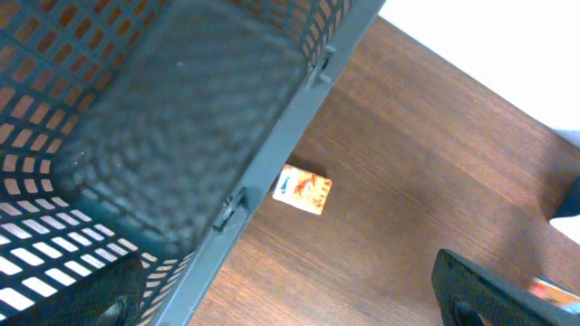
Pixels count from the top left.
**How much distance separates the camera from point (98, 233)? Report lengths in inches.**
The camera depth at point (98, 233) is 14.3 in.

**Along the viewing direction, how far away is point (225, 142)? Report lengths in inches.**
The photo places point (225, 142) at a depth of 16.7 in.

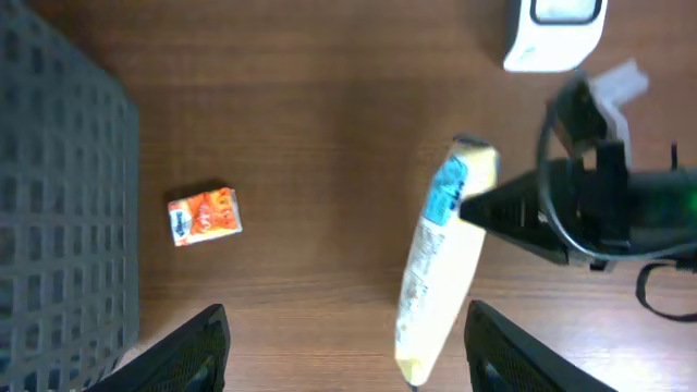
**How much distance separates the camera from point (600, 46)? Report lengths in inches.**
The camera depth at point (600, 46) is 17.1 in.

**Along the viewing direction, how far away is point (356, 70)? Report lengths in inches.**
The photo places point (356, 70) at a depth of 17.4 in.

